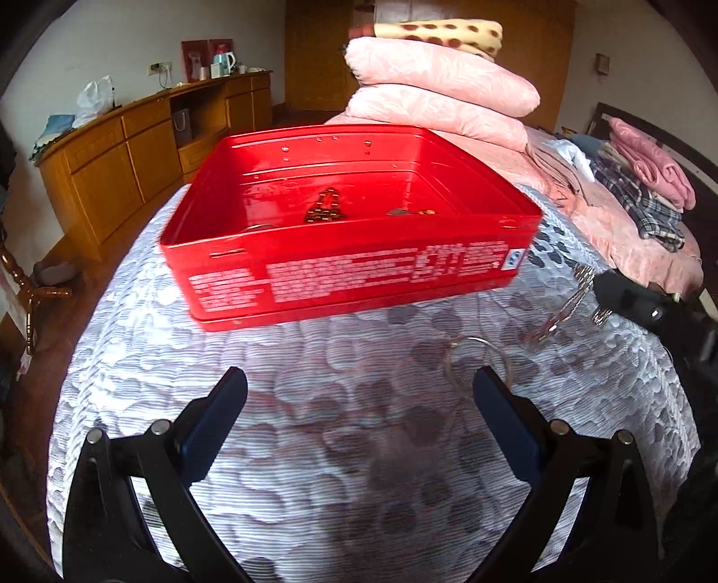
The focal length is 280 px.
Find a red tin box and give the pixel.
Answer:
(350, 268)

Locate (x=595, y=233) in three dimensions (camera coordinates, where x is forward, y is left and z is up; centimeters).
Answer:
(64.4, -76.6, 20.0)

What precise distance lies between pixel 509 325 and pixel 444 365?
2.52 inches

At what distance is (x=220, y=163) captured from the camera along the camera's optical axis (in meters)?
0.227

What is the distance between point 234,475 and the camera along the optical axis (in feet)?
0.332

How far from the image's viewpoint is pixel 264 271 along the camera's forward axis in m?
0.134

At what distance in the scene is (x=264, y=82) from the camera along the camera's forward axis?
1.945 m

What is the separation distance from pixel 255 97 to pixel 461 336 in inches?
106.57

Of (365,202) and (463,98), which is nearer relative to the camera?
(365,202)

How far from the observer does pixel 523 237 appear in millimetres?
166

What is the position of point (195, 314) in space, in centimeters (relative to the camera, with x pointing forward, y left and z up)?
(14.4, 9.9, -1.1)

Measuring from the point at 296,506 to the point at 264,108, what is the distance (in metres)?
2.927

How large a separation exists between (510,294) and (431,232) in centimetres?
10.4

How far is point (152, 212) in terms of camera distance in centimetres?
119.8

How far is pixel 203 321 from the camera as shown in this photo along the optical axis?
149mm

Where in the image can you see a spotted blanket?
[440, 33]

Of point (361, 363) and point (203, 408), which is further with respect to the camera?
point (361, 363)

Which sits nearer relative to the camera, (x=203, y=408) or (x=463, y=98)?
(x=203, y=408)

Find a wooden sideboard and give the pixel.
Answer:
[134, 148]

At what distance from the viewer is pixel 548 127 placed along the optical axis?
7.694ft

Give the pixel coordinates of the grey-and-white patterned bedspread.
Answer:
(313, 448)
